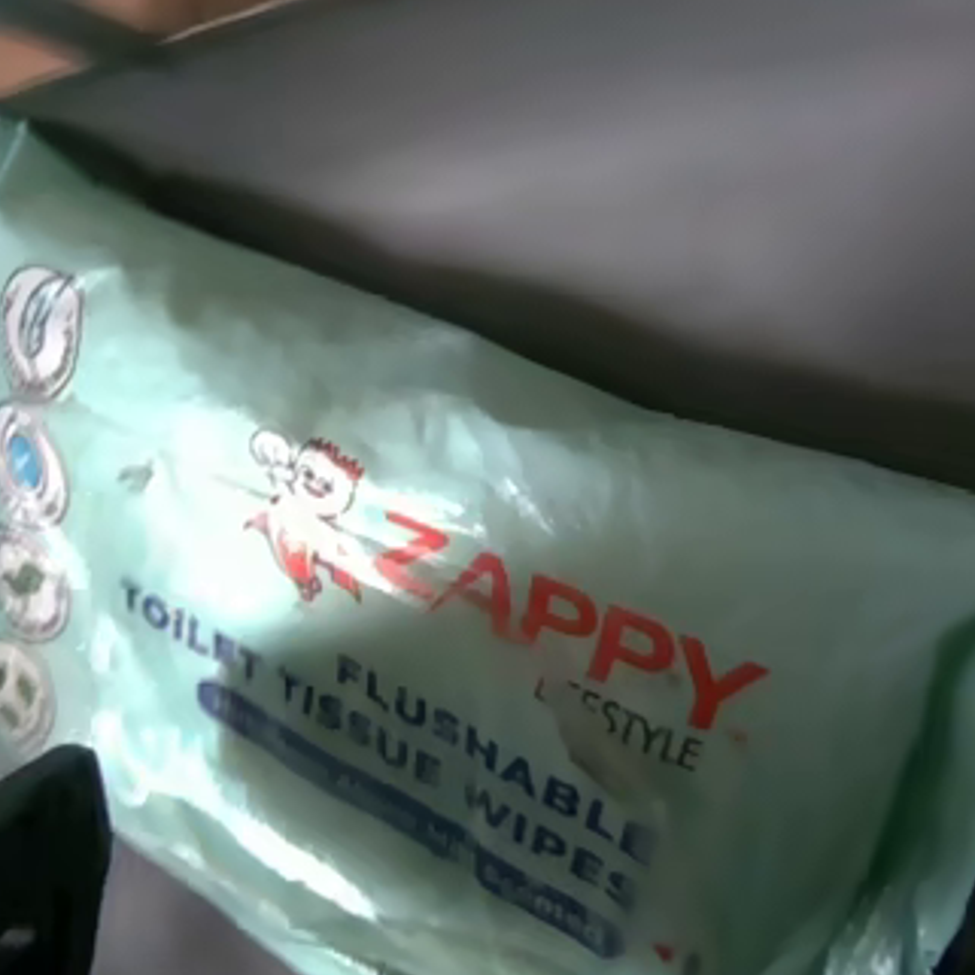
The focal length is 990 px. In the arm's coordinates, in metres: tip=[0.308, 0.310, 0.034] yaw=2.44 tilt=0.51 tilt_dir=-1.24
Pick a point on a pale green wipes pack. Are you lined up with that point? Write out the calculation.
Pale green wipes pack: pixel (545, 672)
Where the gripper would land: (480, 805)
Error right in the image ~ 0.009 m
Error up in the image ~ 0.018 m
Image right, in the arm's axes = (cos(yaw), sin(yaw)) = (cos(2.44), sin(2.44)) = (-0.764, 0.645)
Image up, in the arm's axes = (-sin(yaw), cos(yaw)) = (-0.645, -0.764)
Move = error right * image right + error up * image up = 0.009 * (-0.764, 0.645) + 0.018 * (-0.645, -0.764) = (-0.018, -0.008) m
Goal = tip + move = (0.308, 0.310) + (-0.018, -0.008) = (0.290, 0.302) m
Length of the move = sqrt((-0.018)**2 + (-0.008)**2) = 0.01970 m
Lined up (within 0.02 m)? 0.01970 < 0.02, so yes
